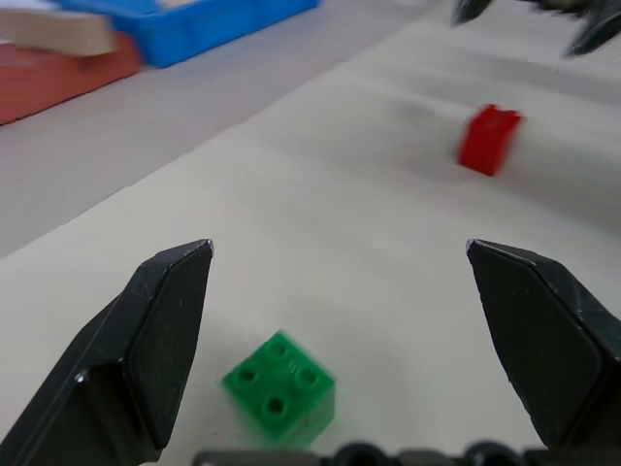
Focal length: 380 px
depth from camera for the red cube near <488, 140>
26.6 centimeters
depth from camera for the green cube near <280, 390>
13.4 centimeters
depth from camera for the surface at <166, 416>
6.9 centimeters
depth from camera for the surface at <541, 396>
7.3 centimeters
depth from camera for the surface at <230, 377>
13.9 centimeters
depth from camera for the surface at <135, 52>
42.3 centimeters
